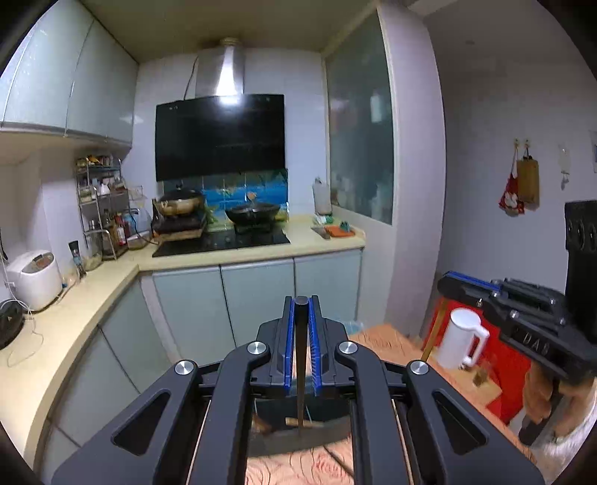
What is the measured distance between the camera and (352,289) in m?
1.29

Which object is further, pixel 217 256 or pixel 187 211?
pixel 187 211

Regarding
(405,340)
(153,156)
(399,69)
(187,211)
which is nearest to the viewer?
(405,340)

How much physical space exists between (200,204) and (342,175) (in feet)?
2.90

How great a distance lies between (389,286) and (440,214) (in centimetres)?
43.8

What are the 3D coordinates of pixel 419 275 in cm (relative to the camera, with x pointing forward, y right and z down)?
(103.6, 60.9, 14.1)

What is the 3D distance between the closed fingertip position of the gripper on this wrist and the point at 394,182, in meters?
0.92

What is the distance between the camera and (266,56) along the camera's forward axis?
1.22 metres

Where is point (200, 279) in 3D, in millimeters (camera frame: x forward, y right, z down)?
(1041, -475, 155)

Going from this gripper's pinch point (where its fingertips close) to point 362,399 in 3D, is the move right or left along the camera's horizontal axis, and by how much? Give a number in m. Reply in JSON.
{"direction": "right", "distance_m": 0.019}

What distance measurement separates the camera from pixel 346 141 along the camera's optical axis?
4.189 ft

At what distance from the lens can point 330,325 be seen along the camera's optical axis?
0.10m

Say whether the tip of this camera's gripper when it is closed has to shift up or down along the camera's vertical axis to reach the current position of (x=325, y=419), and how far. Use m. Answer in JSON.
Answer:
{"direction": "down", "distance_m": 0.236}

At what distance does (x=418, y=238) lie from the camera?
0.96 m

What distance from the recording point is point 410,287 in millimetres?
1043

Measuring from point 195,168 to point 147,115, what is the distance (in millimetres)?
608

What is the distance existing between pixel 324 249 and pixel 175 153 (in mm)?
1069

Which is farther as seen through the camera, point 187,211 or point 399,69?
point 187,211

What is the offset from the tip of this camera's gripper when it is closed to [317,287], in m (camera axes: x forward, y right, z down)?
(1.088, 0.103, 0.177)

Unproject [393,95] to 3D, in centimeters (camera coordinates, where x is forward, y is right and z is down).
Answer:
(74.6, 40.0, -63.7)

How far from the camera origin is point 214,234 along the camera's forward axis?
1335 mm

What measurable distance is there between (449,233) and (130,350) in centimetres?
265.2

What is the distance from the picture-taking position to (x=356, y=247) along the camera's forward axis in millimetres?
1201

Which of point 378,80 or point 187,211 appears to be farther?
point 187,211

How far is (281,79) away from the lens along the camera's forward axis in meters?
1.31

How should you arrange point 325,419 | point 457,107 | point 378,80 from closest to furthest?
point 325,419 → point 378,80 → point 457,107

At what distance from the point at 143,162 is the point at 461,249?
9.193ft
